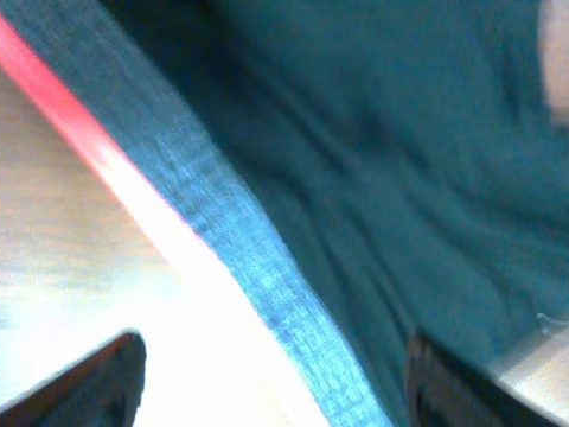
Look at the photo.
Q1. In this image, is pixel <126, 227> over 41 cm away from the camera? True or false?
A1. False

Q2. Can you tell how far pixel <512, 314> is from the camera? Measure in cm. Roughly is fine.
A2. Roughly 31 cm

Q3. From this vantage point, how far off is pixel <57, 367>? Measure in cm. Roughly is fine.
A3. Roughly 18 cm

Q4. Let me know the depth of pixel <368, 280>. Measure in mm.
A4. Roughly 246 mm

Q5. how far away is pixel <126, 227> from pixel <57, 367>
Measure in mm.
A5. Roughly 72 mm

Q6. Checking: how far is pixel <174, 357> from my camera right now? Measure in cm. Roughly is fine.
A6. Roughly 20 cm

